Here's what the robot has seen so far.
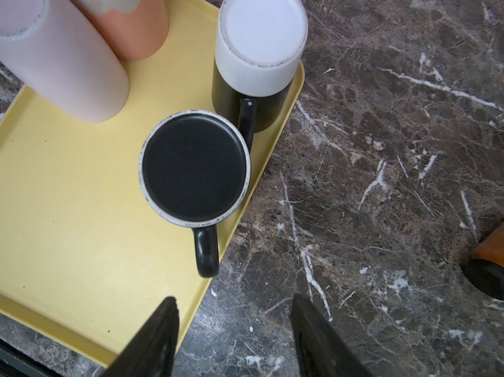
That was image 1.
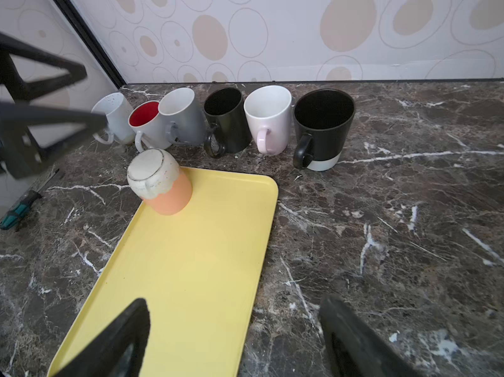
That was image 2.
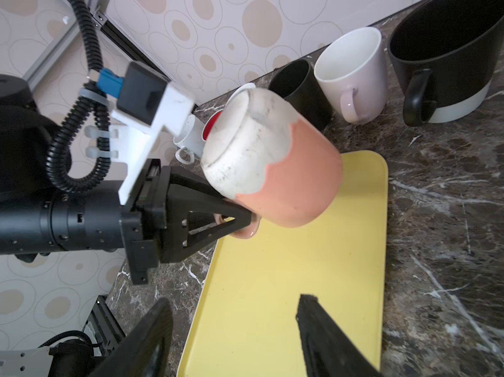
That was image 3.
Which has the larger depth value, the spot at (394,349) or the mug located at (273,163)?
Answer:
the spot at (394,349)
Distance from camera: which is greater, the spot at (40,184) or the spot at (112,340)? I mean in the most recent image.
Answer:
the spot at (112,340)
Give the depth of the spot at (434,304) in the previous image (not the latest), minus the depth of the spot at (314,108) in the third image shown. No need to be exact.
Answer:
-9 centimetres
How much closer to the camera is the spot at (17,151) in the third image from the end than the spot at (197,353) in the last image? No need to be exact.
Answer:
13 centimetres
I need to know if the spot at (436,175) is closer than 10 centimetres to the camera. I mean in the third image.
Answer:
no
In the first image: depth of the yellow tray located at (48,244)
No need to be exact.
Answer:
21 centimetres
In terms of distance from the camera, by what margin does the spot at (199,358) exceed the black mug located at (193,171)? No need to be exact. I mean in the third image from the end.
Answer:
8 centimetres
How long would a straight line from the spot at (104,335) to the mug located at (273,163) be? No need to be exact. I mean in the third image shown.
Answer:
67 centimetres
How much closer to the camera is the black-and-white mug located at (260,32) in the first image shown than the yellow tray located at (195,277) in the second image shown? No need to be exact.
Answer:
17 centimetres
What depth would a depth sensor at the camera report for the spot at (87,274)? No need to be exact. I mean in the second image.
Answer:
37 centimetres
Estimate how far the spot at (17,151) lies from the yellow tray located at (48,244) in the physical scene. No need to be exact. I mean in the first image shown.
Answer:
10 centimetres
